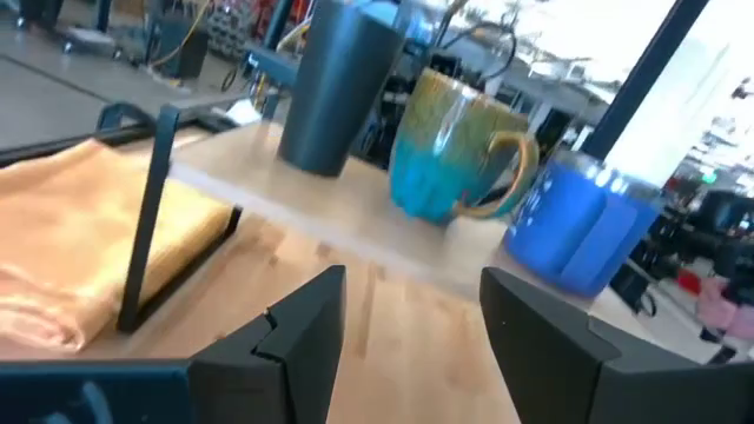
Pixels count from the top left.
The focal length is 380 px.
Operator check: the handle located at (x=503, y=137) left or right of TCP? right
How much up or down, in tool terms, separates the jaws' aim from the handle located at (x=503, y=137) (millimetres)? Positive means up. 14
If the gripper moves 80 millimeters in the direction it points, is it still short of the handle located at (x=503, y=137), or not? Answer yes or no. yes
